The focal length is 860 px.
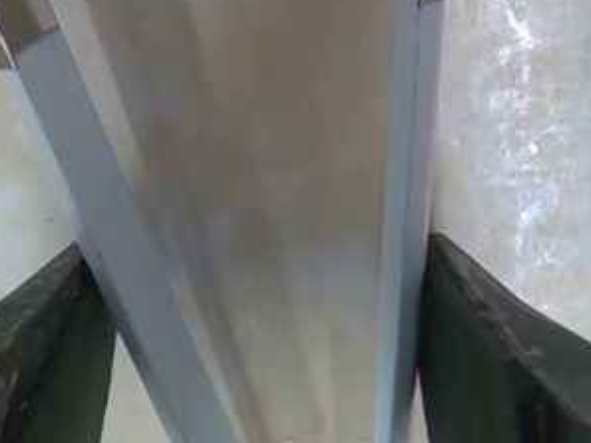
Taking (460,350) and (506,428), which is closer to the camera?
(506,428)

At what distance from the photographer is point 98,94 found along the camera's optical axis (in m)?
0.141

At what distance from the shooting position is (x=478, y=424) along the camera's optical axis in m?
0.106

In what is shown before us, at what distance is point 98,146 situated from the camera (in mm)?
144

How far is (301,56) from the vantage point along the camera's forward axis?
139 millimetres

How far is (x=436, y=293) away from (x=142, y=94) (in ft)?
0.188

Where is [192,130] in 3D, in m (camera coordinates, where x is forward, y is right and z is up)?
(0.144, -0.017, 0.016)

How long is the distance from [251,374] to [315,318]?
17 millimetres

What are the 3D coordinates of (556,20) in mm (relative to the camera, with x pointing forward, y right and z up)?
(136, 42, 32)

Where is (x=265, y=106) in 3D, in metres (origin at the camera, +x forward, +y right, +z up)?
(0.142, -0.005, 0.019)

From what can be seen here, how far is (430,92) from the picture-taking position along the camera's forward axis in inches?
5.56

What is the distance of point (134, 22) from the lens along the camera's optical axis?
0.446 ft

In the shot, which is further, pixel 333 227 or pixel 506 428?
pixel 333 227

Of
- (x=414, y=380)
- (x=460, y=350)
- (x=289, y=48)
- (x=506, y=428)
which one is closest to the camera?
(x=506, y=428)

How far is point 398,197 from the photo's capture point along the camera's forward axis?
0.149 metres

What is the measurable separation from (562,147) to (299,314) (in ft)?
0.180

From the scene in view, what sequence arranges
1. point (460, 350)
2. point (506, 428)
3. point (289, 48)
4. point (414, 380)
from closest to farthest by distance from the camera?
point (506, 428) → point (460, 350) → point (289, 48) → point (414, 380)

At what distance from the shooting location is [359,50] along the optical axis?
0.453 feet

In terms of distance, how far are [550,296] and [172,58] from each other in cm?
8.0

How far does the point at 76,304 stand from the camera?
114 millimetres

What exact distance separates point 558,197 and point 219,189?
5.8cm

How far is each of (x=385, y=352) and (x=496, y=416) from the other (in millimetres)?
63

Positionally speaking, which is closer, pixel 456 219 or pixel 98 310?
pixel 98 310
